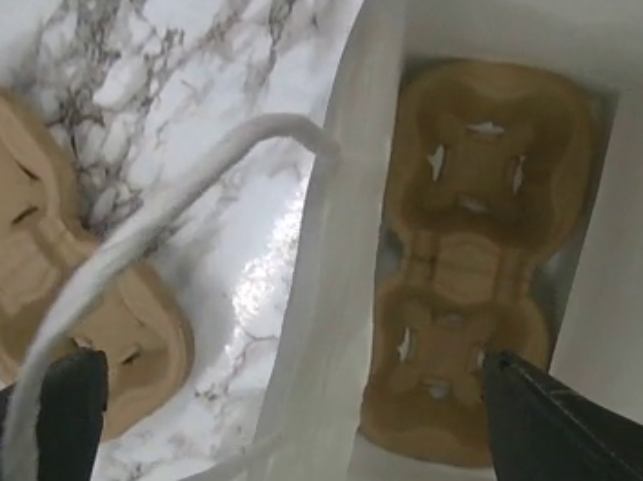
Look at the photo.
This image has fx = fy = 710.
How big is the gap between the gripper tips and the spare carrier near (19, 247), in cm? 29.3 cm
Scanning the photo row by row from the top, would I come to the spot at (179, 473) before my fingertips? no
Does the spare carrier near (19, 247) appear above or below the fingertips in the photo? above
